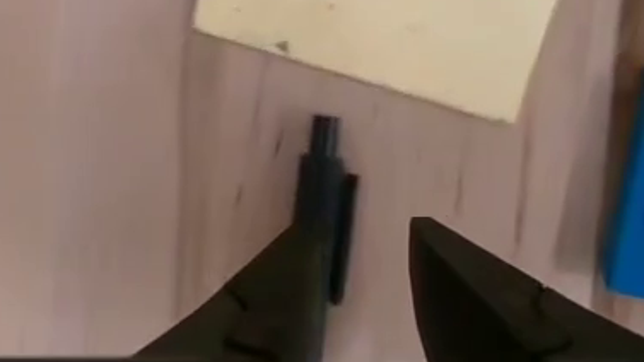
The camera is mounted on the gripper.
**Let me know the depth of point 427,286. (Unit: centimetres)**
Around 9.2 cm

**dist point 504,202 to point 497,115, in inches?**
Around 0.8 in

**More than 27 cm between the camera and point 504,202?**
No

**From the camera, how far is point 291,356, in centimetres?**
Around 6.8 cm

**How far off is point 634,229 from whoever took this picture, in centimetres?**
Around 11.8 cm

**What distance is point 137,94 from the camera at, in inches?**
Around 5.2 in

